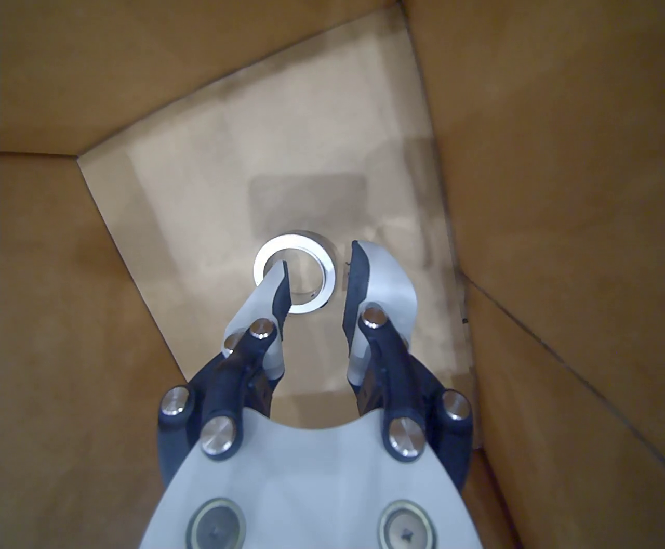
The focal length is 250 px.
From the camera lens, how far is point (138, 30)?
0.275 feet

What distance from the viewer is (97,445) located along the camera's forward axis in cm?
13.9

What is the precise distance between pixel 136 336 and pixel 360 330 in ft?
0.604

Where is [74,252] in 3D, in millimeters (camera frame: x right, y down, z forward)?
(-164, -8, 157)

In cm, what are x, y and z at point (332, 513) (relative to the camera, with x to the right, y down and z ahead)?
(0.2, 5.5, 5.1)

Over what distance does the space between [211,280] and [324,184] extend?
0.328 feet

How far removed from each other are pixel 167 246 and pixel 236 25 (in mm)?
132

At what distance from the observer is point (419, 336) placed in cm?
15.7

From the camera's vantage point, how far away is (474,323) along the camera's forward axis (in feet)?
0.447

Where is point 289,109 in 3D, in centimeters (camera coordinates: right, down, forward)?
(-1.7, -8.2, 12.9)

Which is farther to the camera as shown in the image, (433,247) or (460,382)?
(460,382)

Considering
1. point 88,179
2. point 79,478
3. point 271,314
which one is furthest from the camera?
point 88,179

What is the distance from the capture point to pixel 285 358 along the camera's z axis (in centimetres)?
17.8

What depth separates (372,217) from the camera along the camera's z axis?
0.458 ft

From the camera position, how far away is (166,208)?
0.520 feet

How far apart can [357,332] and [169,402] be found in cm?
6.1

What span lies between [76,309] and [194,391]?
0.142 meters

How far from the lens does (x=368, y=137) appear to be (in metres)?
0.127

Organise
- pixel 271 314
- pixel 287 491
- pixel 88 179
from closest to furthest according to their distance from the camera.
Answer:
pixel 287 491, pixel 271 314, pixel 88 179

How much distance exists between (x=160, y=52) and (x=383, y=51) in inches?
3.99

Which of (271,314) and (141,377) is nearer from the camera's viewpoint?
(271,314)

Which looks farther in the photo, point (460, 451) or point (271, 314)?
point (271, 314)

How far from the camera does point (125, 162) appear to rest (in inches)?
6.04
